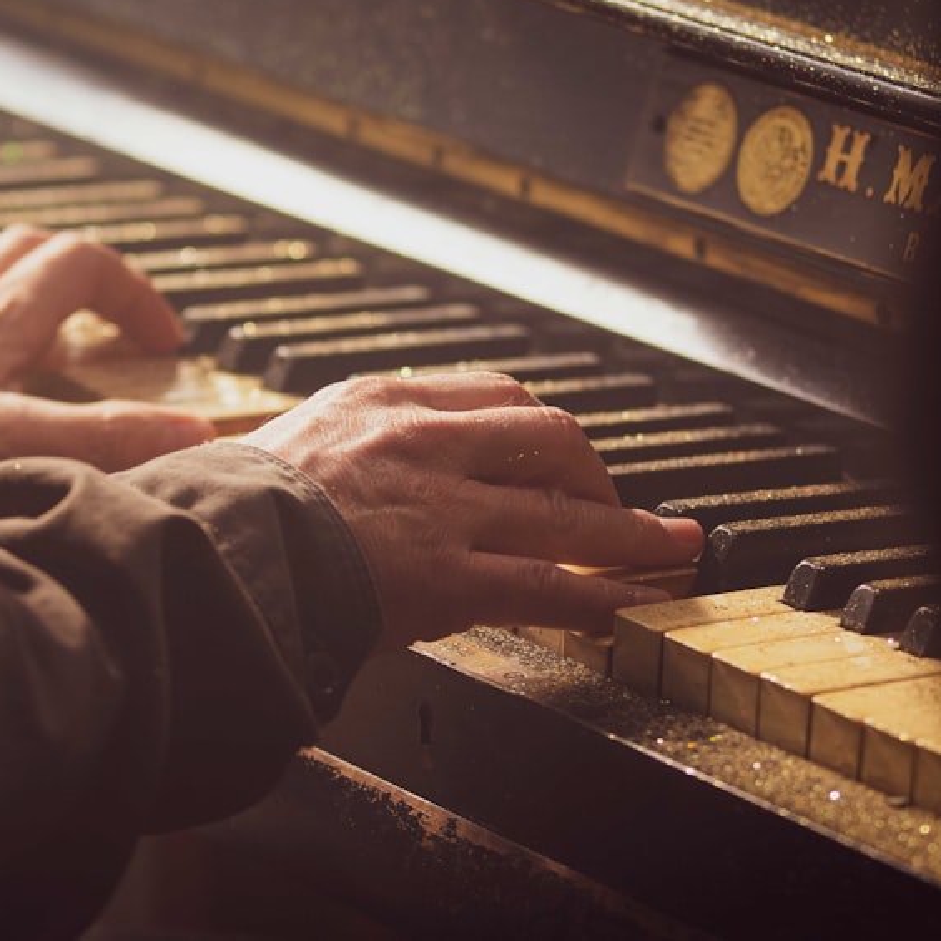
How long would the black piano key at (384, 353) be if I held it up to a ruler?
Roughly 9 centimeters at its longest.
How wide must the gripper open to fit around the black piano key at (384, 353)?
Best guess: 1 centimeter.
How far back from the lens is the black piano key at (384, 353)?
The black piano key at (384, 353) sits about 114 centimeters away.
